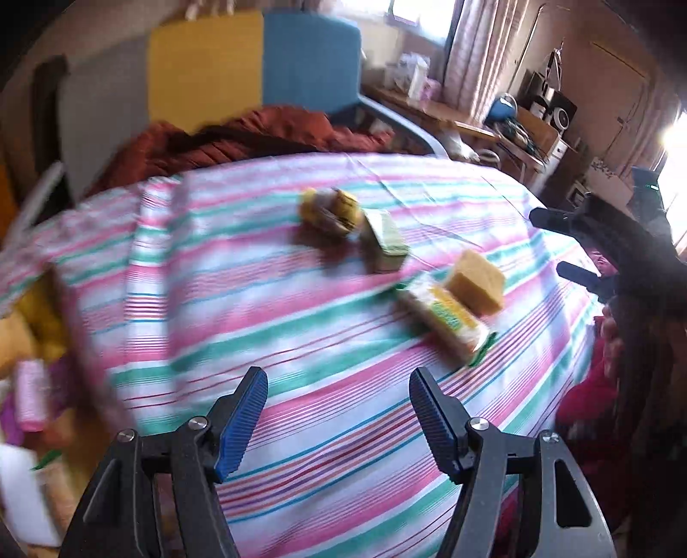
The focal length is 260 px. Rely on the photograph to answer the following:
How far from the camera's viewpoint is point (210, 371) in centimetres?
17.9

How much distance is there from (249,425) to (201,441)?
29 mm

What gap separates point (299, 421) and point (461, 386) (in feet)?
0.466

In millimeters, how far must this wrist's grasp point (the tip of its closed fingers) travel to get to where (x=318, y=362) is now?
74

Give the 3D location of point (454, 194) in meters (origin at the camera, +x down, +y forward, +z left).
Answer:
(-0.191, 0.423, -0.215)

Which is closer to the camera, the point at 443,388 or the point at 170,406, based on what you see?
the point at 170,406

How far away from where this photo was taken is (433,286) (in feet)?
0.818

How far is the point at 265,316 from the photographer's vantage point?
21.6 centimetres

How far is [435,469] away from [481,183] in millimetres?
571

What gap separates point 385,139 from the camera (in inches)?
22.82

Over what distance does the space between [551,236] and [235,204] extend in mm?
620

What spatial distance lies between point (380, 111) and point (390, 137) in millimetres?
280

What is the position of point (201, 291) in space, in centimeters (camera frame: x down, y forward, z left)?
(-0.6, 21.8, 12.4)

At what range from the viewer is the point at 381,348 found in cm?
21.9

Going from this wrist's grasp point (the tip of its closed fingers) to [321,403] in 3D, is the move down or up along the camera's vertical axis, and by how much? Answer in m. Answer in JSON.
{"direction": "down", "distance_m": 0.041}

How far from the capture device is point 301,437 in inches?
6.46

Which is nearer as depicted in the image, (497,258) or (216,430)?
(216,430)

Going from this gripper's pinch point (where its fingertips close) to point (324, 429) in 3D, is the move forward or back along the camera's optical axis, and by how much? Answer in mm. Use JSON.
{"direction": "forward", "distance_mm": 40}

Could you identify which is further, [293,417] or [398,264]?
[398,264]

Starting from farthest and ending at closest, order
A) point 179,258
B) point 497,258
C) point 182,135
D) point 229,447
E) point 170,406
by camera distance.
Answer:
point 182,135 → point 497,258 → point 179,258 → point 170,406 → point 229,447

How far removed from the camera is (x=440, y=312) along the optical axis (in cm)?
22.9

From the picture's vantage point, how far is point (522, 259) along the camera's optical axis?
1.152 feet

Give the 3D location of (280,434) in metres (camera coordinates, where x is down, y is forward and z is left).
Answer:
(0.094, 0.162, 0.039)

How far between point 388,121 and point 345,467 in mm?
933

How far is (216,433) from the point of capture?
0.233 ft

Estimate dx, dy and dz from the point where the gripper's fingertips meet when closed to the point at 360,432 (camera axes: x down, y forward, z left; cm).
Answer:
(6.2, 4.2, -1.7)

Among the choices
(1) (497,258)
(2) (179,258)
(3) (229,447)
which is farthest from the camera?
(1) (497,258)
